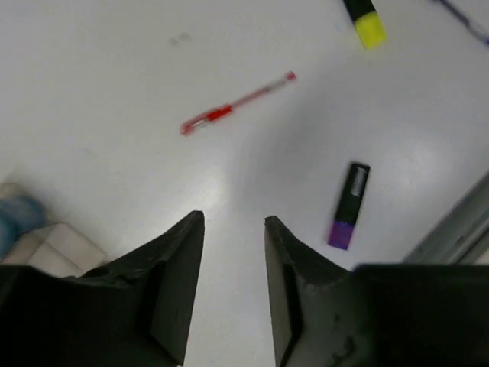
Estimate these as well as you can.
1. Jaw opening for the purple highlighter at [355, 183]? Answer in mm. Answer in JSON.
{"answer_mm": 25}
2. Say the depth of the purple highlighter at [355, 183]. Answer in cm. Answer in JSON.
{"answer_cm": 35.4}
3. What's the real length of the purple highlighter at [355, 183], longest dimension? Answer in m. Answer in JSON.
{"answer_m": 0.104}
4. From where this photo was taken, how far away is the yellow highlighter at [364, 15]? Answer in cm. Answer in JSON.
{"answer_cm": 33.8}
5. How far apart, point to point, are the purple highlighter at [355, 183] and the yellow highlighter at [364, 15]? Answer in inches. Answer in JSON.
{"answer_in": 7.6}
